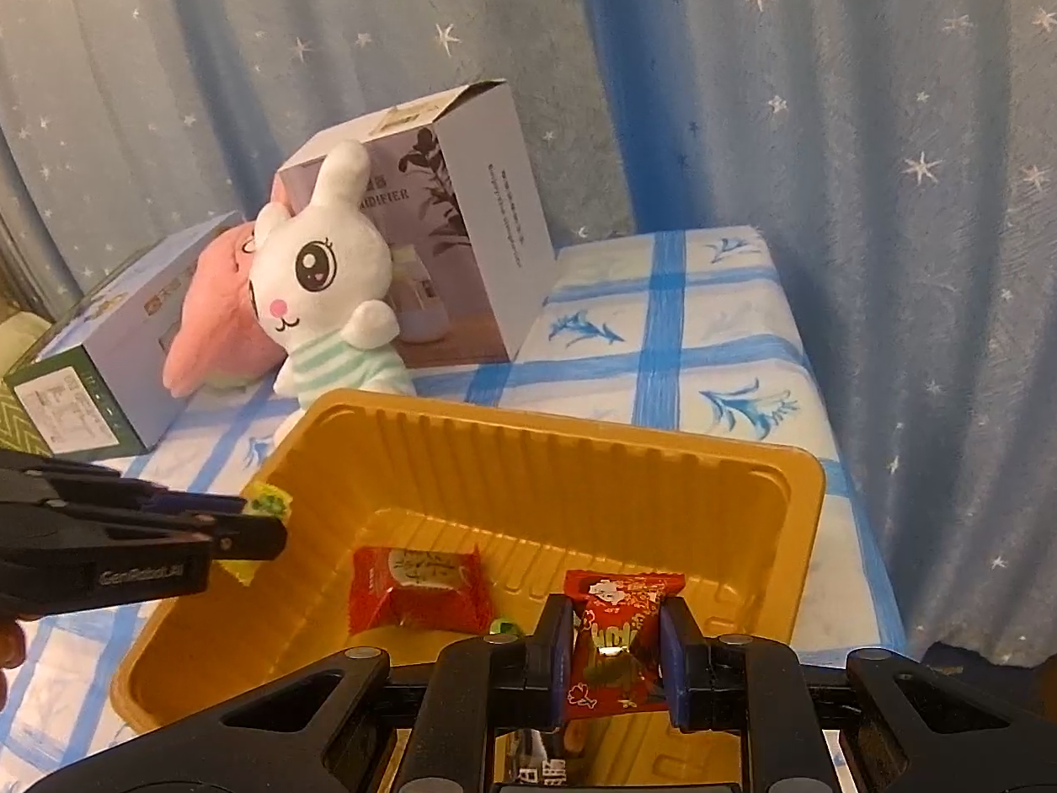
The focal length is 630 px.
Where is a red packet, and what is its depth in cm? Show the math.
Position in the image: (614, 667)
Edges: (624, 575), (624, 713)
Size in pixels = 713 - 575 = 138 px
Real size ~ 3.2 cm
Distance from the camera = focal length * real size / size in pixels = 630 * 3.2 / 138 = 14.6 cm
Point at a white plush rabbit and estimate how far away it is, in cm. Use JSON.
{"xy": [323, 264], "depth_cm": 33.0}
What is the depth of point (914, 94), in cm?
40.2
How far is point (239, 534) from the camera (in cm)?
21.5
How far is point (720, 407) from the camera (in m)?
0.369
